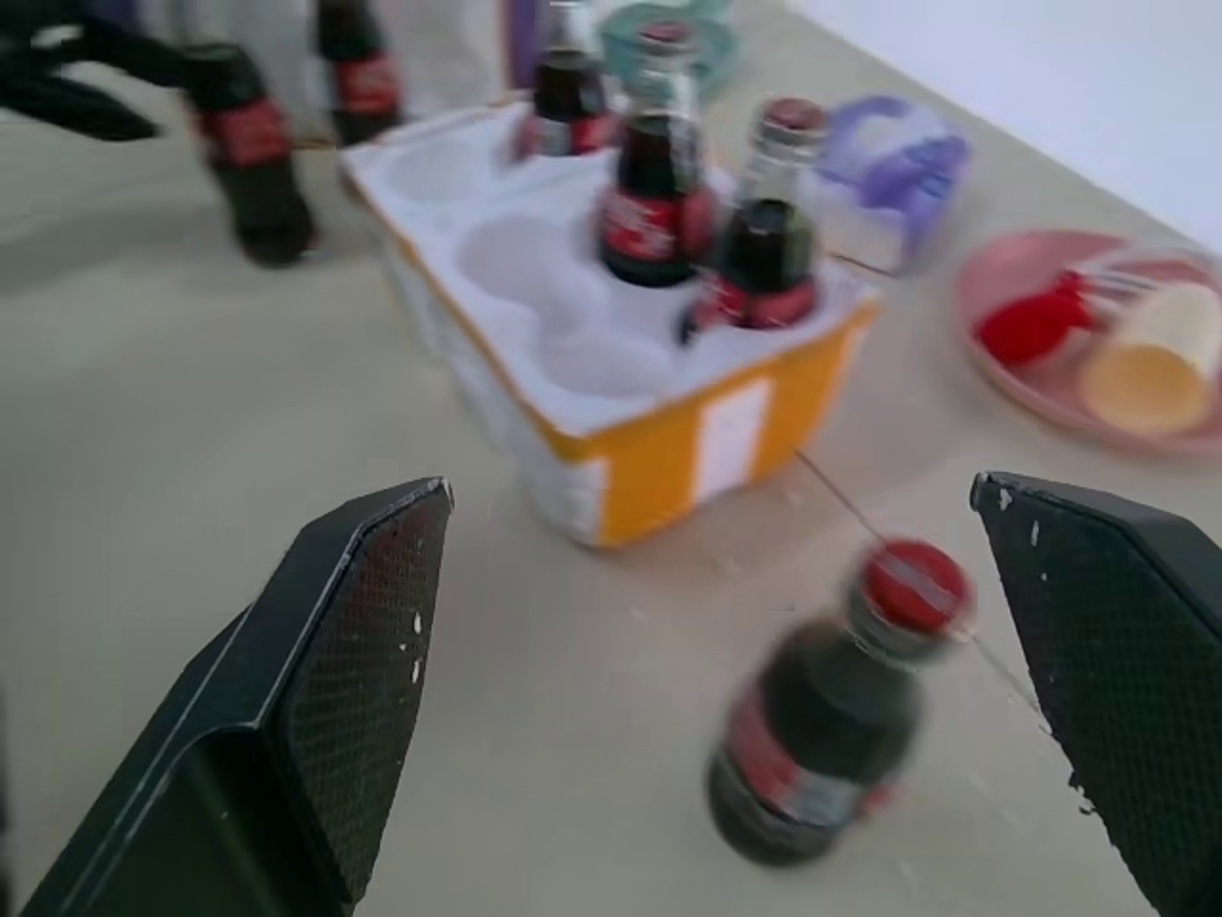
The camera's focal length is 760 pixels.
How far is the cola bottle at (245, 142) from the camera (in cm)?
44.7
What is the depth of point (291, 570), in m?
0.07
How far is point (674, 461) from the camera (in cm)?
34.1
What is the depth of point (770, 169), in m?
0.30
